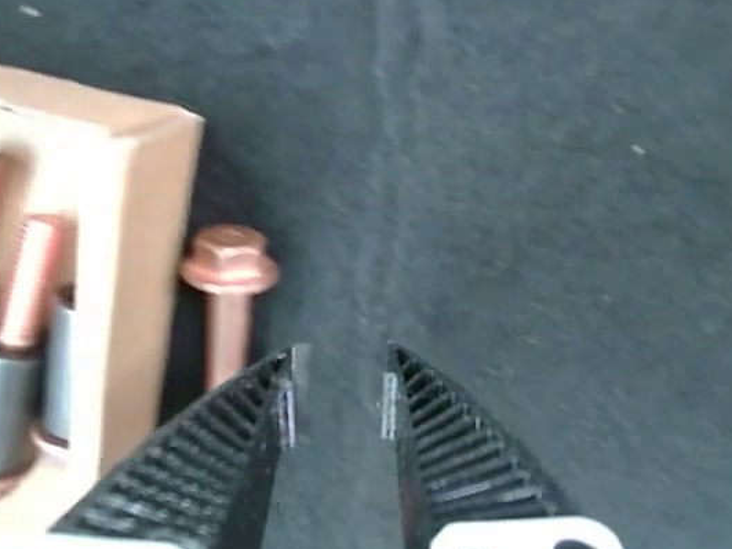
point (592, 53) depth estimate ... 11.6 cm
point (622, 407) depth estimate ... 15.8 cm
point (195, 327) depth estimate ... 15.5 cm
point (627, 322) depth estimate ... 14.7 cm
point (541, 226) depth estimate ... 13.6 cm
